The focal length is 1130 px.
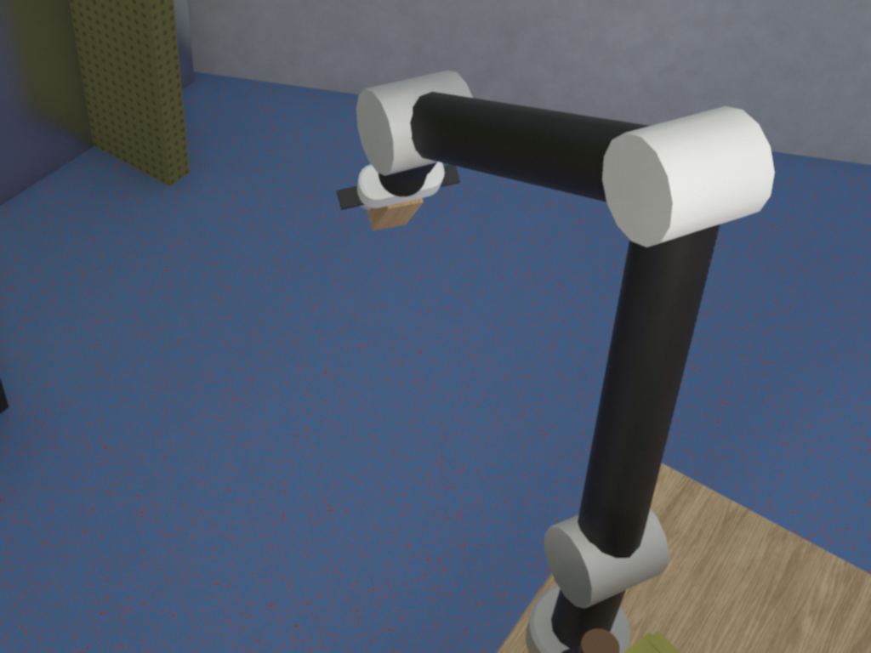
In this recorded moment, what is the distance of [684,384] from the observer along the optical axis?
262.3cm

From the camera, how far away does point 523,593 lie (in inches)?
86.64

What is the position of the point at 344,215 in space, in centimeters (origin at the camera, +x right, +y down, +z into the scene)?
(-23.6, -29.0, 294.6)

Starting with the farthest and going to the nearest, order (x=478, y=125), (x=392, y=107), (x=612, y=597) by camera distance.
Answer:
1. (x=612, y=597)
2. (x=392, y=107)
3. (x=478, y=125)

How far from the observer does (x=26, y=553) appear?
217.5cm

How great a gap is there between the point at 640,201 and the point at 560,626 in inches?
19.41

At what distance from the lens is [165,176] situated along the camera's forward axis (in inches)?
116.14

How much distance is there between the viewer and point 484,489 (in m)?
2.37

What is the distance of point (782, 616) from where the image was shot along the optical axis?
1.15 m

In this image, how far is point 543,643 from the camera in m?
1.06

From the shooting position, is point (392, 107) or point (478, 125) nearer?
point (478, 125)

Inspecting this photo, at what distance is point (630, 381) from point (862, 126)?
105.51 inches

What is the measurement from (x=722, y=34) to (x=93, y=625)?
7.133 ft

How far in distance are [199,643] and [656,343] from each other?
1.52 meters

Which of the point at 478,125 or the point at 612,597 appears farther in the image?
the point at 612,597

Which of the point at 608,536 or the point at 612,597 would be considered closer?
the point at 608,536

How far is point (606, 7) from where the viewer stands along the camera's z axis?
3.04 m

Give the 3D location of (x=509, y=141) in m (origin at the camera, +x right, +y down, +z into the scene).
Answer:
(0.054, -0.137, 0.834)

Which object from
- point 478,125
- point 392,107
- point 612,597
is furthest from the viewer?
point 612,597

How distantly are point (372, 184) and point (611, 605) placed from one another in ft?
1.50

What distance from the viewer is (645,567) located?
967mm

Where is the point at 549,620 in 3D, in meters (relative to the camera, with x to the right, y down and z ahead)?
(0.109, 0.282, 1.083)

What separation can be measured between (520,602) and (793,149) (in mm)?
1756
